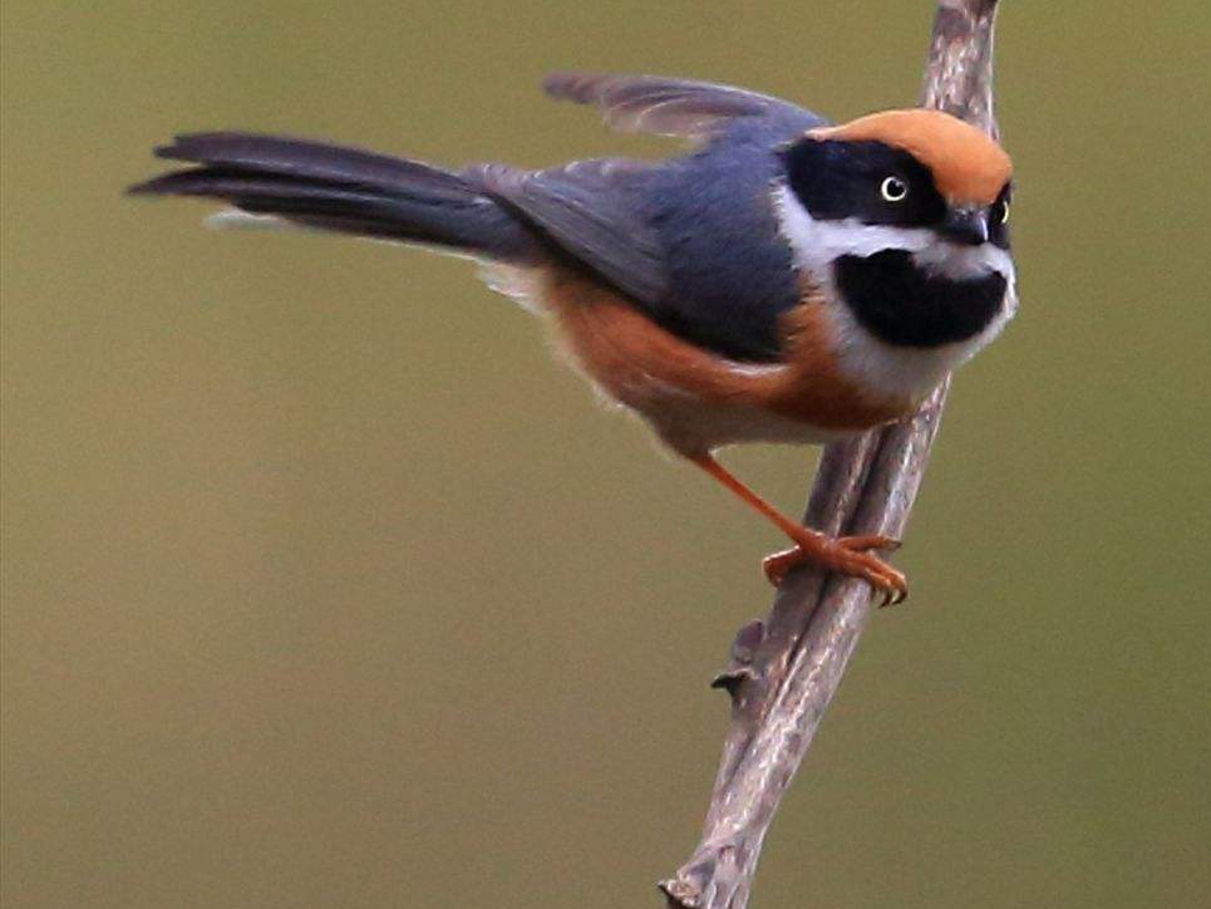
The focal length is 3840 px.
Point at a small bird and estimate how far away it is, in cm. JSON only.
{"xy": [700, 259], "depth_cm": 42.4}
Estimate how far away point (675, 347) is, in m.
0.429
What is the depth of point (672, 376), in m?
0.430
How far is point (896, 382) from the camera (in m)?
0.406
